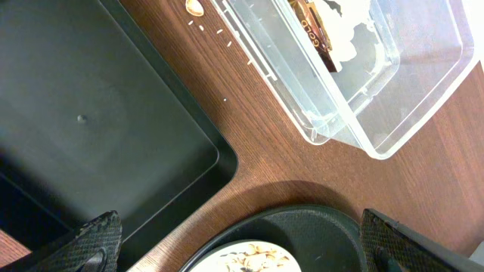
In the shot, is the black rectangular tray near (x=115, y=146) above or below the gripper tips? above
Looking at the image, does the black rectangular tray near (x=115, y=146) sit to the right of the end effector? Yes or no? no
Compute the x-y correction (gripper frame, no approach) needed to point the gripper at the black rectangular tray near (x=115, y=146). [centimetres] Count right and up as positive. -12.9, -4.5
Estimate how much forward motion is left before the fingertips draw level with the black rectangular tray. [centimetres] 14.7
